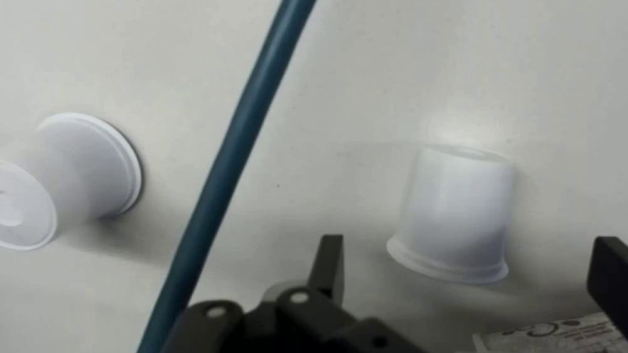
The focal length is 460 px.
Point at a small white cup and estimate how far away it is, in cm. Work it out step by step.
Position in the image: (458, 213)
Opposite edges: (401, 206), (510, 222)
Apparent size = sqrt((510 - 401)^2 + (222 - 206)^2) = 110 px
Real size ≈ 4.3 cm
Distance from the camera = focal length * real size / apparent size = 460 * 4.3 / 110 = 18.0 cm
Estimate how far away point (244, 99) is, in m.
0.13
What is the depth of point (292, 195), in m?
0.21
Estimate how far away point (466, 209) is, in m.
0.17
